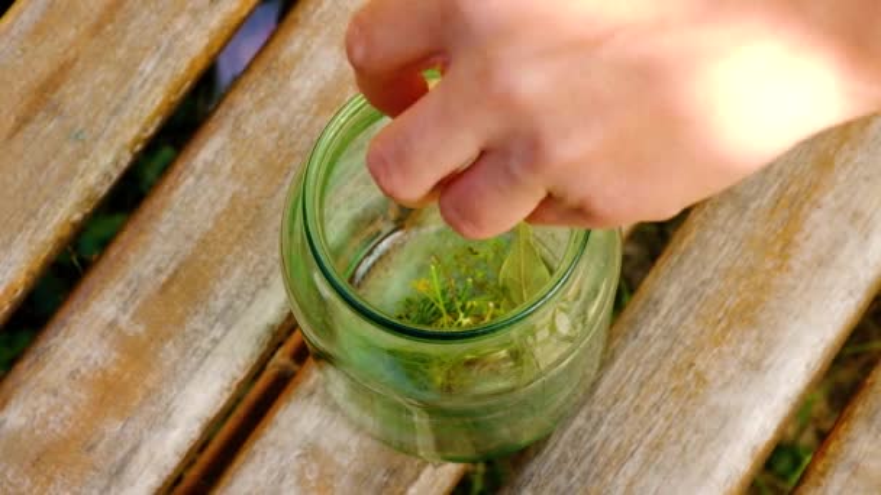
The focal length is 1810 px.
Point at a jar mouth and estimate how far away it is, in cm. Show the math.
Pixel: (349, 291)
Edges: (303, 178), (520, 320)
Size in the image = sqrt((520 - 303)^2 + (320 - 178)^2) = 259 px
Physical size: about 7.7 cm
Depth = focal length * physical size / size in the image = 1810 * 7.7 / 259 = 53.8 cm
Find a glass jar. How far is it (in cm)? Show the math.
Pixel: (423, 359)
Edges: (287, 209), (571, 411)
Size in the image = sqrt((571 - 287)^2 + (411 - 209)^2) = 349 px
Physical size: about 11.2 cm
Depth = focal length * physical size / size in the image = 1810 * 11.2 / 349 = 58.1 cm
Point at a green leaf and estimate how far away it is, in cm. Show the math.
Pixel: (523, 268)
Edges: (522, 303), (525, 223)
Size in the image = sqrt((525 - 522)^2 + (303 - 223)^2) = 80 px
Physical size: about 2.6 cm
Depth = focal length * physical size / size in the image = 1810 * 2.6 / 80 = 58.8 cm
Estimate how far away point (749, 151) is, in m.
0.49
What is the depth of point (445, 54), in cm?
47.4
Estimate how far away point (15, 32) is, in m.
0.65
